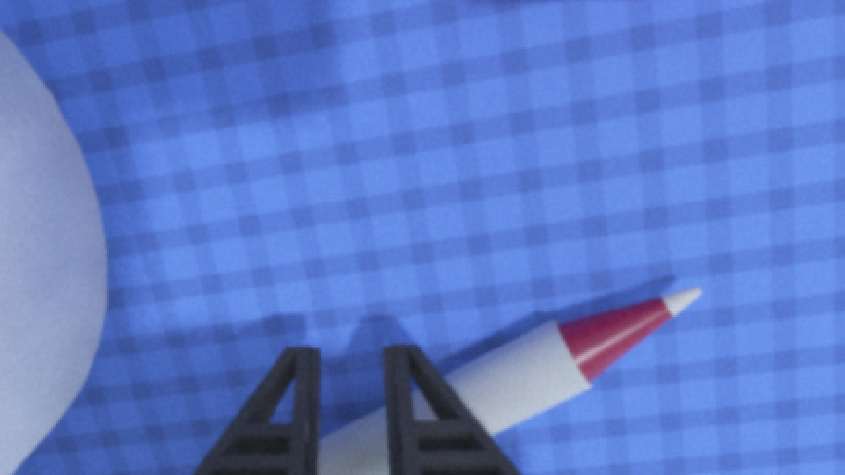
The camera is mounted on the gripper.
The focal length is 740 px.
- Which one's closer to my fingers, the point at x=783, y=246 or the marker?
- The marker
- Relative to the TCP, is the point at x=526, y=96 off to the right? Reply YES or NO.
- YES
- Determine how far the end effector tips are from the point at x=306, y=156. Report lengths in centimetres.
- About 3.3 centimeters
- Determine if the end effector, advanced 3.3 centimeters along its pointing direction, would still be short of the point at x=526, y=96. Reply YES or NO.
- NO
